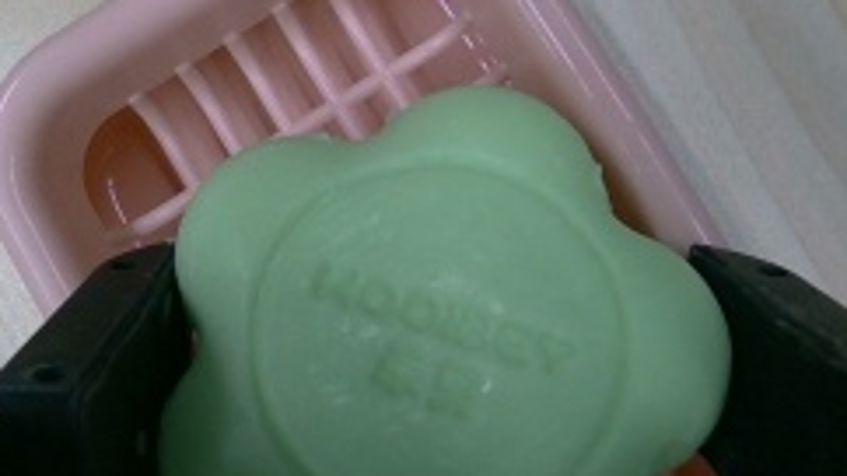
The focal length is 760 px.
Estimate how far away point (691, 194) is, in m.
0.103
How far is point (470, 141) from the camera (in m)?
0.075
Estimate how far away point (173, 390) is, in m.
0.087
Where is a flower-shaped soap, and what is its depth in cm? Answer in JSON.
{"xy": [456, 379], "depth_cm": 7.0}
